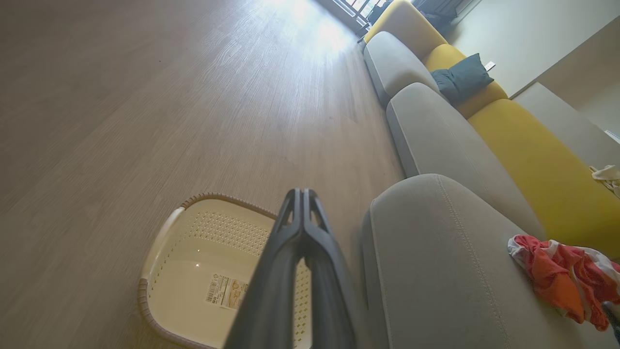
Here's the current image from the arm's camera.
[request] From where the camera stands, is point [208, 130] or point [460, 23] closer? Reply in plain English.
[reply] That's point [208, 130].
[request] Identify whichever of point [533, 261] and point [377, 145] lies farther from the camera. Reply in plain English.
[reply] Point [377, 145] is the more distant one.
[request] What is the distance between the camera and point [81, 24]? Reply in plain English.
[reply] 665 mm or so.
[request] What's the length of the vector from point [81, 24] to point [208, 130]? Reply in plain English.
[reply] About 492 mm apart.
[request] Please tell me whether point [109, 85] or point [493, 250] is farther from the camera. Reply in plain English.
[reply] My answer is point [109, 85].
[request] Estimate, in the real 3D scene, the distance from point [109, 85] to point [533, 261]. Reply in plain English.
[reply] 1081 mm or so.
